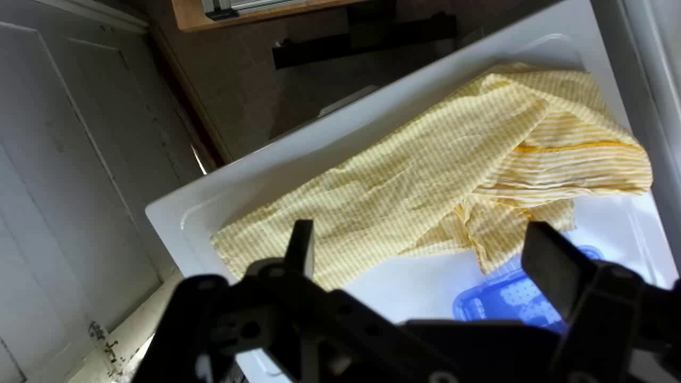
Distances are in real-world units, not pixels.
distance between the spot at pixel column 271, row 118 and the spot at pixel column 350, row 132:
97 cm
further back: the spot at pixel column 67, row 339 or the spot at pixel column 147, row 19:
the spot at pixel column 147, row 19
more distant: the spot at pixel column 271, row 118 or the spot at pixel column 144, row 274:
the spot at pixel column 271, row 118
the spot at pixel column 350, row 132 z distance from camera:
59 cm
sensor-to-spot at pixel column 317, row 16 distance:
140 cm
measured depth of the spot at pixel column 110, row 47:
123 cm
